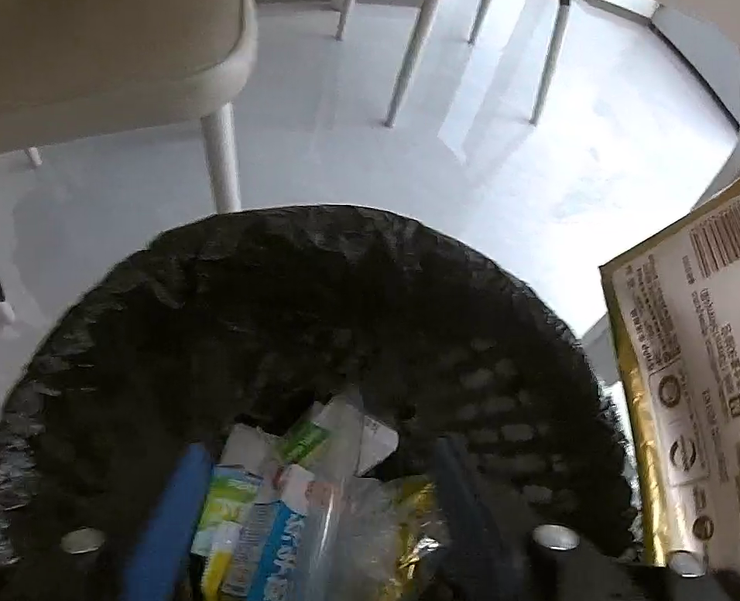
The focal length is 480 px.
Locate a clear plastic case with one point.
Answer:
[314, 569]

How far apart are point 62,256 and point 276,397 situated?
64.8 cm

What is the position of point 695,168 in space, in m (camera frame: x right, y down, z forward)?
(1.130, -0.469, 1.318)

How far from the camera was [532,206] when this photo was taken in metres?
1.005

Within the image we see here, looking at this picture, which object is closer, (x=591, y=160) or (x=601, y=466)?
(x=601, y=466)

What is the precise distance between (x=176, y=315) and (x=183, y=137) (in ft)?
2.728

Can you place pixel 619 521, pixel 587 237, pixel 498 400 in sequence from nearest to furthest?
pixel 619 521
pixel 498 400
pixel 587 237

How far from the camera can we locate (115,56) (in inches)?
13.61

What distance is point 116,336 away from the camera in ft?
0.600

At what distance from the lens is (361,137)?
0.983 metres

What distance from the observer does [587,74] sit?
1.367 m

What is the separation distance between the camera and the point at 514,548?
75 millimetres

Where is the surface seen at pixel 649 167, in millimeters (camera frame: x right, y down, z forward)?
(843, -407, 1217)

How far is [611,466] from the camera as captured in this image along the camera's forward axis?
188mm

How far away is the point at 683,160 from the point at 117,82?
163.1 centimetres

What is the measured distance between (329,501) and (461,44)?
52.53 inches

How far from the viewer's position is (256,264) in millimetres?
206

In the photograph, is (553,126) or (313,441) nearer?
(313,441)
